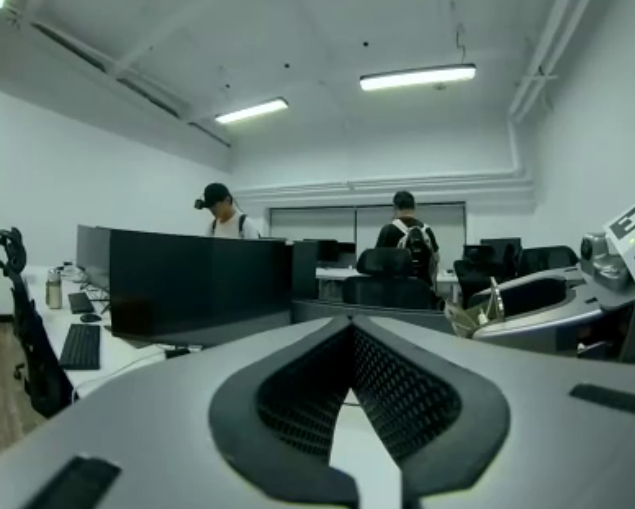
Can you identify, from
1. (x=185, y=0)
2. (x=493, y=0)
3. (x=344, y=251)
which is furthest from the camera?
(x=344, y=251)

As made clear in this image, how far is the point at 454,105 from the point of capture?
8.988ft

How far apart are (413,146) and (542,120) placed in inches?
71.08

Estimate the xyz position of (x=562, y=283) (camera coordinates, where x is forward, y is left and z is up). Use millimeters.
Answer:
(166, -214, -39)

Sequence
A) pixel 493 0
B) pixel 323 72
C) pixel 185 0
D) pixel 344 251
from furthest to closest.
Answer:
pixel 344 251 → pixel 323 72 → pixel 185 0 → pixel 493 0

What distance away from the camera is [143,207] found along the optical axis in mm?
3229

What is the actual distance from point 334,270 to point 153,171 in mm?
3105

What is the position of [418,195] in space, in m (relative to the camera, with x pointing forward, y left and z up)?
(3.275, -1.434, 0.805)

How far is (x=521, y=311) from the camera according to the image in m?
0.203

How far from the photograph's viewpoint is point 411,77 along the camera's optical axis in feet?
6.177

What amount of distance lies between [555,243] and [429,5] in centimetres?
294.3

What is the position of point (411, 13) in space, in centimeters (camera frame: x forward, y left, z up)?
(157.0, -88.2, 229.7)

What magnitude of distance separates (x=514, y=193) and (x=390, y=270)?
2776 mm

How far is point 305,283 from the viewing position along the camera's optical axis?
96.5 cm

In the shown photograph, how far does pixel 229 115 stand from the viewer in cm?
284.1

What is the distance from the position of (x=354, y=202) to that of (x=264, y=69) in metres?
2.317

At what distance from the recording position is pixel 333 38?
2043 mm

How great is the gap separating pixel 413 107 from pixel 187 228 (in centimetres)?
405.9

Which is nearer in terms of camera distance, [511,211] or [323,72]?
[323,72]

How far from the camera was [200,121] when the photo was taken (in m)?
3.940

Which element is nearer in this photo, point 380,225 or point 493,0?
point 493,0

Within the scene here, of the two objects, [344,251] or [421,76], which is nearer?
[421,76]

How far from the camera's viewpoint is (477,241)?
10.056ft
